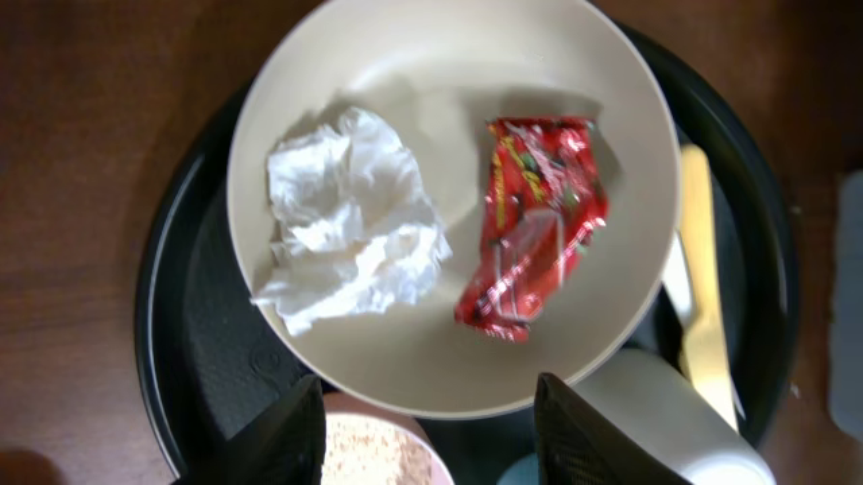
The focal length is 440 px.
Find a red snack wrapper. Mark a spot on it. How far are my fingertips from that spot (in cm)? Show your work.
Where the fingertips would meet: pixel (428, 398), depth ≈ 9.5 cm
Red snack wrapper: pixel (546, 202), depth ≈ 21.8 cm
Forward = object depth - fingertip depth = 21.8 - 9.5 = 12.3 cm
Right of the fingertips ≈ 5.8 cm
Down from the fingertips ≈ -5.4 cm
Straight-line distance = √(forward² + right² + down²) = √(12.3² + 5.8² + (-5.4)²) = 14.6 cm
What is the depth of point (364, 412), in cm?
23.7
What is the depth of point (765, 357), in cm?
25.5
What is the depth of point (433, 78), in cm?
22.4
